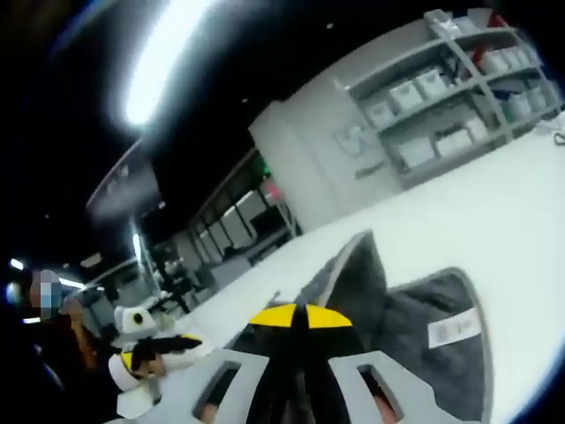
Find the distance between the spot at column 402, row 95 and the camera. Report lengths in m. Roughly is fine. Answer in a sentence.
I'd say 1.3 m.

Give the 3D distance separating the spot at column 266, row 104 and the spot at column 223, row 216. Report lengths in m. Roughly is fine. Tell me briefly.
About 3.4 m, straight-line.

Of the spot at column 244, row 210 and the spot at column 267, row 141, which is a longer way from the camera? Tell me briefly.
Farther: the spot at column 244, row 210

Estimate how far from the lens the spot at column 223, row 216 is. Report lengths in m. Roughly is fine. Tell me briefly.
About 5.1 m from the camera.

